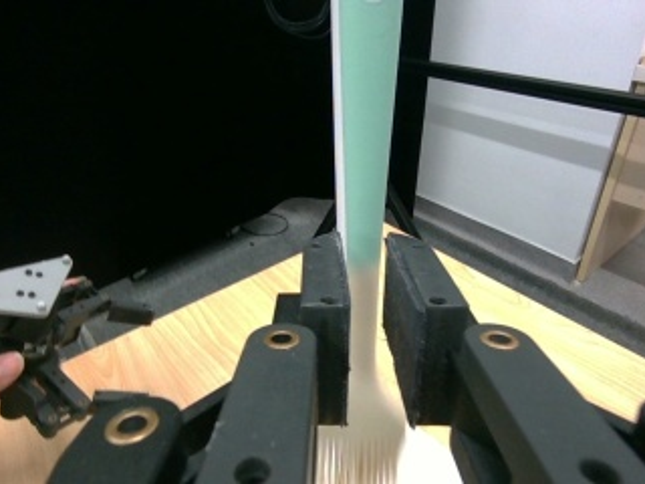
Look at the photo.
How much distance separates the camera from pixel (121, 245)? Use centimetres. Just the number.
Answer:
140.3
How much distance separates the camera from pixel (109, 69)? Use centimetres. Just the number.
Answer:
117.4
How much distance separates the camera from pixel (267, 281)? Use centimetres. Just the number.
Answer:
62.8
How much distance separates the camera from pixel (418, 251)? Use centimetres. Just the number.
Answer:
9.4
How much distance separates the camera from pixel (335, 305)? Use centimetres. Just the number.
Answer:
7.4
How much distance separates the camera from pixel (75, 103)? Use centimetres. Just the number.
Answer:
115.2
